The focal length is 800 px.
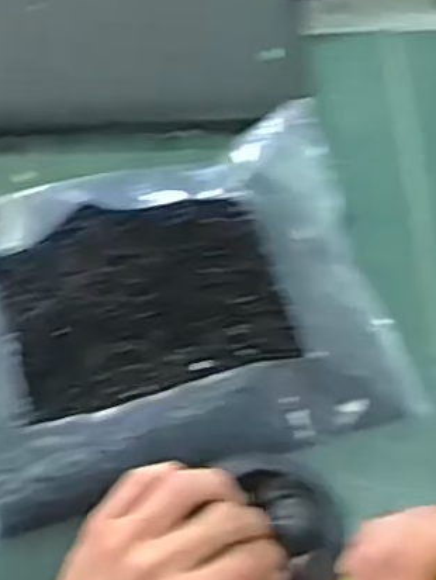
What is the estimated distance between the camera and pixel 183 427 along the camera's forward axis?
1.654 feet

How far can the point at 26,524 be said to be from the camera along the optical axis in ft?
1.632

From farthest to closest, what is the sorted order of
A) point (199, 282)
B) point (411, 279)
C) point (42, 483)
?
point (411, 279) > point (199, 282) > point (42, 483)

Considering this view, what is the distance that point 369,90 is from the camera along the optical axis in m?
0.616

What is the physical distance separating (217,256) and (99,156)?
0.397 feet

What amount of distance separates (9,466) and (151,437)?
92 millimetres

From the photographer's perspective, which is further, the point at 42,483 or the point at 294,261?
the point at 294,261

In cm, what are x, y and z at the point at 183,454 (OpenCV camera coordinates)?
(-2.2, 10.4, 50.5)

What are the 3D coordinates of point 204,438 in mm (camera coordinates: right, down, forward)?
(-8, 95, 507)

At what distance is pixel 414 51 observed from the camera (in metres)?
0.634

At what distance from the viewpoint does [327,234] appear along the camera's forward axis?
1.839 feet

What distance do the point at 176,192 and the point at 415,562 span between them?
32.6 cm

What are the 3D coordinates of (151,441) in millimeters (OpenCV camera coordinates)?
(-42, 96, 502)

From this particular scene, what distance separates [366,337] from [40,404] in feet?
0.734

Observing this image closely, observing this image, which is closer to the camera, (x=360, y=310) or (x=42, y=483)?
(x=42, y=483)

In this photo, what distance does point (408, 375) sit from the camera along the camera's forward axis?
21.50 inches

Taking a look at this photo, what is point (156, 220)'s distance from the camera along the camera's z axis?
54.8 centimetres

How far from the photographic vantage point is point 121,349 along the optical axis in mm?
534

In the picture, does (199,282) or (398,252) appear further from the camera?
(398,252)

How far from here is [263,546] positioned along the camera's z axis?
39.8 cm

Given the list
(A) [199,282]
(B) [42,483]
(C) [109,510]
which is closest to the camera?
(C) [109,510]

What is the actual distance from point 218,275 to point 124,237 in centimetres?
6.9

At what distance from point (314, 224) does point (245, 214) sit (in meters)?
0.054
